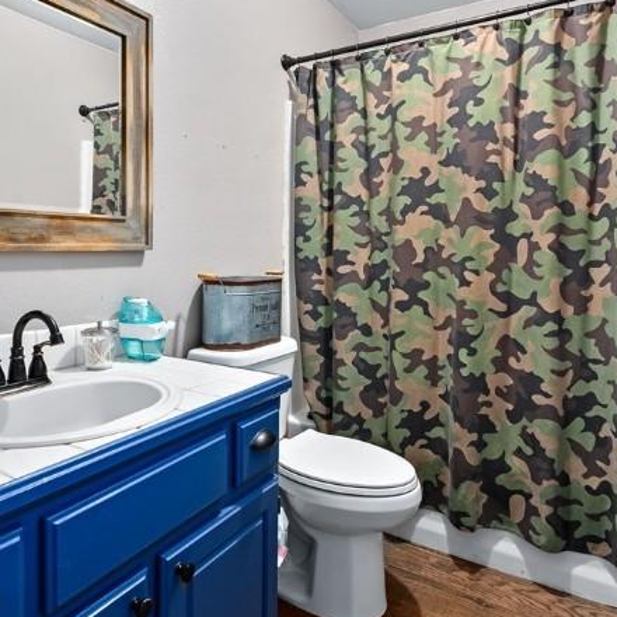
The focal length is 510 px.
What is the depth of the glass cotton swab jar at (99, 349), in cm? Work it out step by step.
Edges: (98, 322), (98, 371)
Real span: about 12.0 cm
Span in the image = 371 - 322 = 49 px
Distance from the camera = focal length * real span / span in the image = 510 * 12.0 / 49 = 124.9 cm
